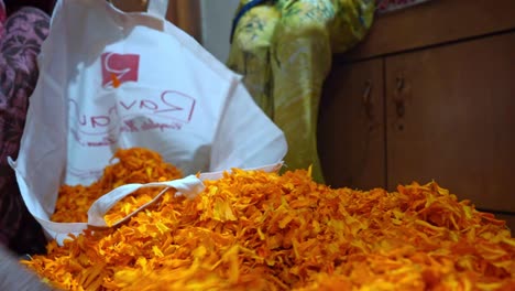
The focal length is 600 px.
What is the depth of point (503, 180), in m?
1.424
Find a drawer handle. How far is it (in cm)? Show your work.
Location: (400, 97)
Endpoints: (400, 76), (400, 117)
Apparent size = 117 - 76 = 41 px
Physical size ≈ 10.8 cm
Distance from the camera = focal length × physical size / apparent size = 600 × 10.8 / 41 = 158.0 cm
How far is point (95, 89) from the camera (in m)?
1.453
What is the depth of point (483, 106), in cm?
144.7
